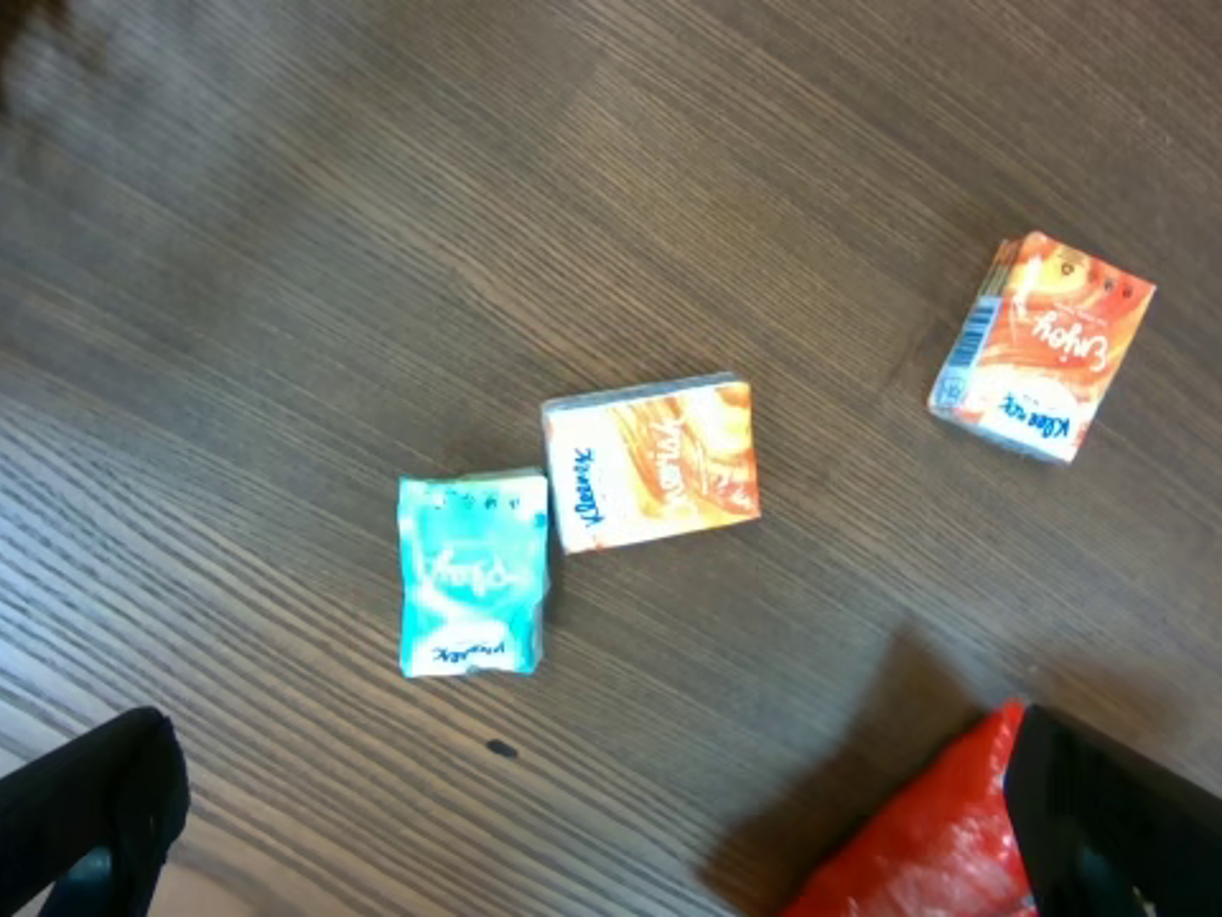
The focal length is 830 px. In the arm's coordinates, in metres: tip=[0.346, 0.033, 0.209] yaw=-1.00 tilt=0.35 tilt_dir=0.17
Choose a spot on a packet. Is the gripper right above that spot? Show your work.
Packet: at (474, 526)
Going straight down, the gripper lands at: (516, 484)
Error right in the picture ≈ -0.014 m
Error up in the picture ≈ -0.014 m
Picture right, in the arm's axes = (cos(yaw), sin(yaw)) = (cos(-1.00), sin(-1.00)) = (0.540, -0.841)
Picture up, in the arm's axes = (-sin(yaw), cos(yaw)) = (0.841, 0.540)
Move = error right × picture right + error up × picture up = -0.014 × (0.540, -0.841) + (-0.014) × (0.841, 0.540) = (-0.019, 0.004) m
Target = tip + move = (0.346, 0.033) + (-0.019, 0.004) = (0.327, 0.037) m
Distance to move = √((-0.019)² + 0.004²) = 0.019 m
Lined up (within 0.02 m)? 0.019 < 0.02, so yes
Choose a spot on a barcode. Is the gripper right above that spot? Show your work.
Barcode: at (978, 327)
Going straight down, the gripper lands at: (516, 484)
Error right in the picture ≈ 0.175 m
Error up in the picture ≈ 0.055 m
Picture right, in the arm's axes = (cos(yaw), sin(yaw)) = (cos(-1.00), sin(-1.00)) = (0.540, -0.841)
Picture up, in the arm's axes = (-sin(yaw), cos(yaw)) = (0.841, 0.540)
Move = error right × picture right + error up × picture up = 0.175 × (0.540, -0.841) + 0.055 × (0.841, 0.540) = (0.141, -0.117) m
Target = tip + move = (0.346, 0.033) + (0.141, -0.117) = (0.487, -0.084) m
Distance to move = √(0.141² + (-0.117)²) = 0.183 m
Lined up (within 0.02 m)? 0.183 ≥ 0.02, so no
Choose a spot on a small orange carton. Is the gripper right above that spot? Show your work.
Small orange carton: at (1057, 314)
Going straight down, the gripper lands at: (516, 484)
Error right in the picture ≈ 0.195 m
Error up in the picture ≈ 0.060 m
Picture right, in the arm's axes = (cos(yaw), sin(yaw)) = (cos(-1.00), sin(-1.00)) = (0.540, -0.841)
Picture up, in the arm's axes = (-sin(yaw), cos(yaw)) = (0.841, 0.540)
Move = error right × picture right + error up × picture up = 0.195 × (0.540, -0.841) + 0.060 × (0.841, 0.540) = (0.156, -0.132) m
Target = tip + move = (0.346, 0.033) + (0.156, -0.132) = (0.502, -0.099) m
Distance to move = √(0.156² + (-0.132)²) = 0.204 m
Lined up (within 0.02 m)? 0.204 ≥ 0.02, so no
